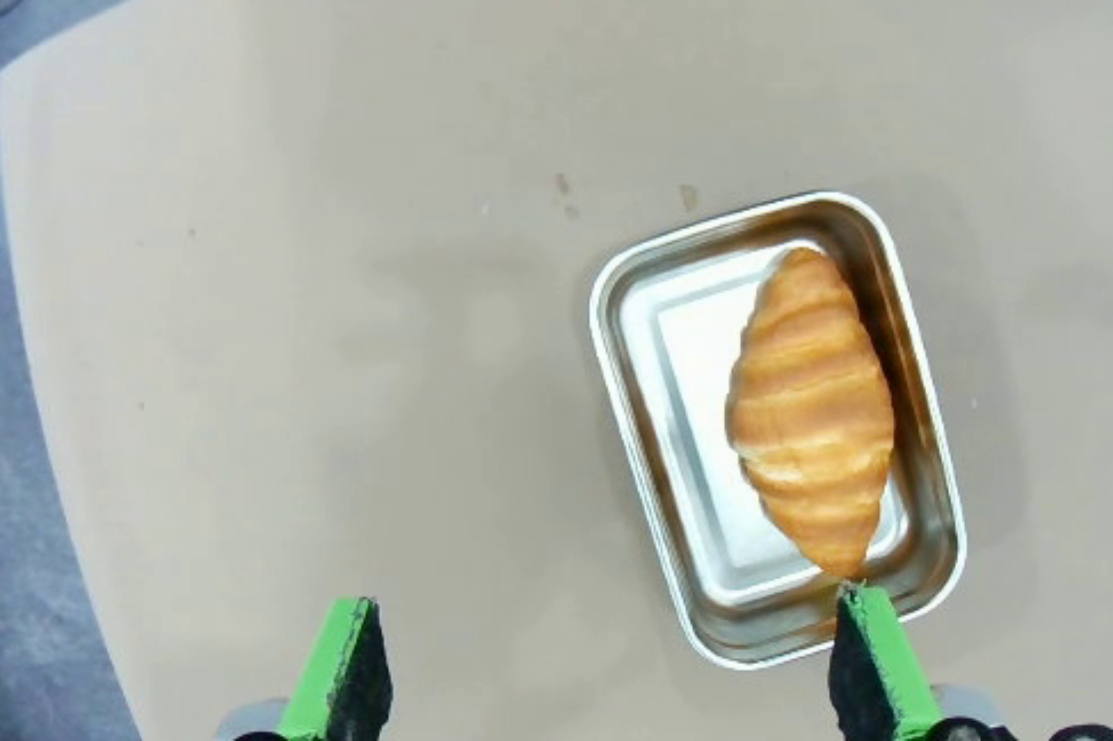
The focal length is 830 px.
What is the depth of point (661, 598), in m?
0.388
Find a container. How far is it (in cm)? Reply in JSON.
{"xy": [670, 305], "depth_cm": 36.9}
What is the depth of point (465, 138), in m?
0.372
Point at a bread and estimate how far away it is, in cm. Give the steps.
Location: (807, 410)
Edges: (810, 250), (810, 559)
Size in pixels = 559 - 250 = 309 px
True size ≈ 13.5 cm
Distance from the camera = focal length × true size / size in pixels = 830 × 13.5 / 309 = 36.3 cm
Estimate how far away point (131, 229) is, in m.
0.385
